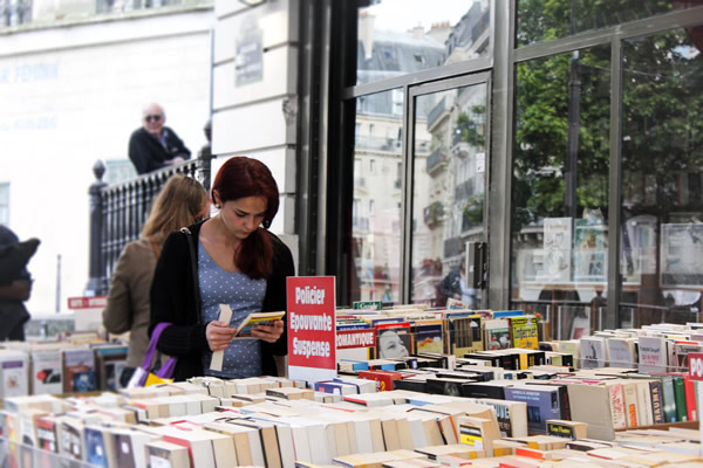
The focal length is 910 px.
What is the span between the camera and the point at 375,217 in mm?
8016

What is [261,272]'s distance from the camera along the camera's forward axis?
3.33 m

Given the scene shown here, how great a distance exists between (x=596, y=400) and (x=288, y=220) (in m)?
4.95

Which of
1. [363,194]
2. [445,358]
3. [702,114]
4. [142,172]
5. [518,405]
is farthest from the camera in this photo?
[142,172]

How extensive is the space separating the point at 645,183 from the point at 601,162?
0.35 meters

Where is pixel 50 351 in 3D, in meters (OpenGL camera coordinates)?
(-2.18, -0.86, -6.64)

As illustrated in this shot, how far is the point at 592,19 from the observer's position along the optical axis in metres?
6.11

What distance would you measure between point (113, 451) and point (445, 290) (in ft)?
17.1

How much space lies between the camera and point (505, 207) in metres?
6.62

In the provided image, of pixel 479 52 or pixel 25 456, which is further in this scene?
pixel 479 52

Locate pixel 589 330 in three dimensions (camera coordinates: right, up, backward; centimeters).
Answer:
(157, -64, -604)

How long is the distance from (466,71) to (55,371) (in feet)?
12.4

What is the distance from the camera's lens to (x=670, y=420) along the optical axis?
10.9 feet

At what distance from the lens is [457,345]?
4.23 meters

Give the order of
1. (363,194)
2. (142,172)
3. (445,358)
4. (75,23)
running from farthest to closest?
1. (75,23)
2. (142,172)
3. (363,194)
4. (445,358)

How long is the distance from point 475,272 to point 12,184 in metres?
17.5

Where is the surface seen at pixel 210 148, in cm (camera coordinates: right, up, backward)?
(-131, 80, -850)

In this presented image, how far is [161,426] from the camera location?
2.37 m

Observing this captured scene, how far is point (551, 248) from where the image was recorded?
634cm

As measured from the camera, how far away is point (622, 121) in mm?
5918

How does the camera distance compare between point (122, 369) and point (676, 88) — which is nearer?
point (676, 88)

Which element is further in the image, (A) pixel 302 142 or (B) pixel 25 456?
(A) pixel 302 142

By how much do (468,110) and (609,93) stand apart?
130cm
